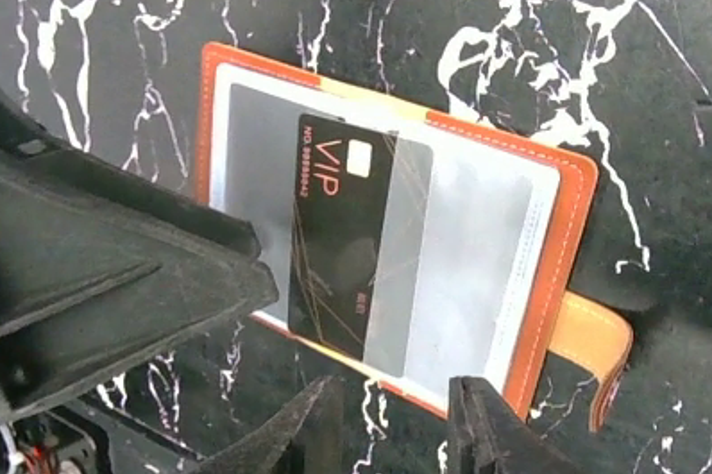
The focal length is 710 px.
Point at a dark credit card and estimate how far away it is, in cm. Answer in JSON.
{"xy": [346, 160], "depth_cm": 23.9}
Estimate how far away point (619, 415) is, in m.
0.224
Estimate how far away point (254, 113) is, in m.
0.257
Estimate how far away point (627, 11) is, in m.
0.186
